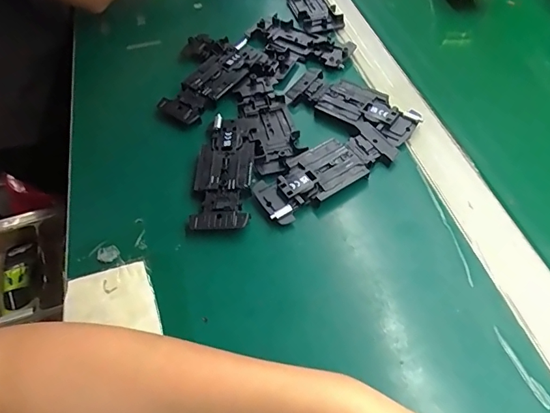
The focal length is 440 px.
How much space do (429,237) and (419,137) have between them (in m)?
0.104

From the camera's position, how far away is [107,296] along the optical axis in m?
0.318

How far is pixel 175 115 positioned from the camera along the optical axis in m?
0.414

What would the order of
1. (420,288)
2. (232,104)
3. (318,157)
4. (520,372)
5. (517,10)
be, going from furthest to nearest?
(517,10) > (232,104) > (318,157) > (420,288) > (520,372)

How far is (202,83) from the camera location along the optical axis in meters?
0.434

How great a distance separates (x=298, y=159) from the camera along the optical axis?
0.371 meters

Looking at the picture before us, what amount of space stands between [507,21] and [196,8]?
1.258 ft

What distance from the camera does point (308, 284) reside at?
0.327 m

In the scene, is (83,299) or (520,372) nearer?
(520,372)

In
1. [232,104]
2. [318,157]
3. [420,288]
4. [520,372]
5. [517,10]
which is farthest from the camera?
[517,10]

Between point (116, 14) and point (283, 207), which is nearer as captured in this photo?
point (283, 207)

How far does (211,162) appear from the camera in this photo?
0.374m

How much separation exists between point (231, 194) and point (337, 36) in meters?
0.243

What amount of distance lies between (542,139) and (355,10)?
0.829 feet

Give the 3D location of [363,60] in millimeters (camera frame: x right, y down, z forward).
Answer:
(93, -152, 463)

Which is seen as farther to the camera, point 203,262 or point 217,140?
point 217,140

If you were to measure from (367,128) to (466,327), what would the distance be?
7.27 inches

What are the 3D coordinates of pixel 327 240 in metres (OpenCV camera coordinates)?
(0.041, 0.026, 0.344)

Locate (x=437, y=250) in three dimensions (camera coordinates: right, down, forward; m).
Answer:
(0.121, 0.033, 0.331)

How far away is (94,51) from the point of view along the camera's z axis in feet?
1.798

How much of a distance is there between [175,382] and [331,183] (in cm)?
19.2

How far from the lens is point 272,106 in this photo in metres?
0.423

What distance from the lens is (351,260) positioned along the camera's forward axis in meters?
0.336
